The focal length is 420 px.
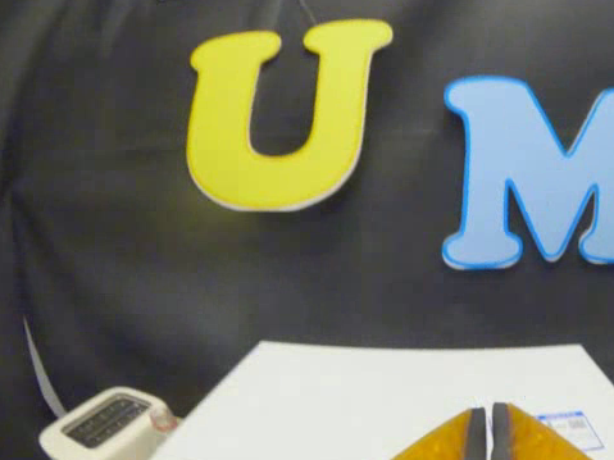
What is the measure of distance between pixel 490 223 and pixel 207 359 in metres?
0.547

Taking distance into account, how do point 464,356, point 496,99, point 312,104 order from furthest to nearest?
point 312,104
point 496,99
point 464,356

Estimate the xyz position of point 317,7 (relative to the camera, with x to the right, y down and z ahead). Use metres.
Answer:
(-0.023, -0.417, 0.607)

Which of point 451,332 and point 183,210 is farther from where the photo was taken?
point 183,210

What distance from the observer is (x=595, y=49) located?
471 millimetres

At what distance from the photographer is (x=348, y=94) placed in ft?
1.919

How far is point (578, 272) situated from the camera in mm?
504

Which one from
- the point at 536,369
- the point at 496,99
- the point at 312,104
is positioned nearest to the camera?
the point at 536,369

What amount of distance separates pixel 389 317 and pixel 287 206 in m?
0.238

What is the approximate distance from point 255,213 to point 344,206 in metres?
0.139

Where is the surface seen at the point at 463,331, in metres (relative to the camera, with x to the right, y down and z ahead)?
(0.227, 0.177, 0.568)

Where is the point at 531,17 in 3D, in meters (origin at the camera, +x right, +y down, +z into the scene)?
(0.316, -0.397, 0.501)

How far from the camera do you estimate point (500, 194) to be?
537mm

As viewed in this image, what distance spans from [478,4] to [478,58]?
11.6 centimetres

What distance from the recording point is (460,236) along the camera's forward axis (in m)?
0.558

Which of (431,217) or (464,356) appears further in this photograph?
(431,217)

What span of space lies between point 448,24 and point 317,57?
0.214 m

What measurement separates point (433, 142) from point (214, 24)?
478mm

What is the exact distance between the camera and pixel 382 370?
45.0cm

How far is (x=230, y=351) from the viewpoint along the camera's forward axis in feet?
2.209

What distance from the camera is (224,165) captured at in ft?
2.089

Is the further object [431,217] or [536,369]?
[431,217]

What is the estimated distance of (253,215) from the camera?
24.97 inches
